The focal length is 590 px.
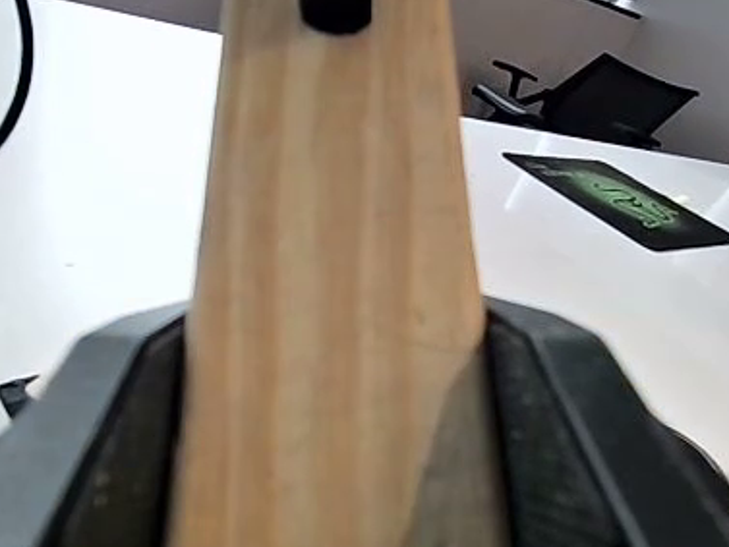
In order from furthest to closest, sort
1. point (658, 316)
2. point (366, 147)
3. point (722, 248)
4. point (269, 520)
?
point (722, 248)
point (658, 316)
point (366, 147)
point (269, 520)

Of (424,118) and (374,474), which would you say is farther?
(424,118)

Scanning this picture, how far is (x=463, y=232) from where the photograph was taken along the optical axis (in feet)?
0.285

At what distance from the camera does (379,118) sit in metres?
0.093

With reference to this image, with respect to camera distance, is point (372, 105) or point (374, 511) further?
point (372, 105)

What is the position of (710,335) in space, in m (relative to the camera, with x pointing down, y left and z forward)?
(0.052, -0.287, 0.515)

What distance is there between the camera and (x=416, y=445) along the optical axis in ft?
0.238

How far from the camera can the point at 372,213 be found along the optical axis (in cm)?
8.7

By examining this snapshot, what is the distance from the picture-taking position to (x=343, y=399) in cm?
7.5

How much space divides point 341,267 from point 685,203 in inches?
37.87

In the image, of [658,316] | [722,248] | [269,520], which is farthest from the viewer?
[722,248]

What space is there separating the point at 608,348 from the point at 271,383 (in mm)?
41

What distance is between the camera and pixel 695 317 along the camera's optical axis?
537mm

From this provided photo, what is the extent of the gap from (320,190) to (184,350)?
3.1cm

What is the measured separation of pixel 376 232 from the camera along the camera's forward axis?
0.281ft

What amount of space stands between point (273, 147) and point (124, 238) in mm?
264

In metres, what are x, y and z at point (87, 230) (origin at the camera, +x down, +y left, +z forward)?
(-0.024, 0.155, 0.319)

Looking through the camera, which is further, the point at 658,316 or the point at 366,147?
the point at 658,316

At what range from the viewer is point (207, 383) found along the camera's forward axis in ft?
0.244

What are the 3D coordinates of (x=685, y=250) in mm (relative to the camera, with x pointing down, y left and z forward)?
(-26, -368, 712)

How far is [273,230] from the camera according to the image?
0.278ft

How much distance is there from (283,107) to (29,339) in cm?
20.3

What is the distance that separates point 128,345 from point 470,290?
0.046 meters
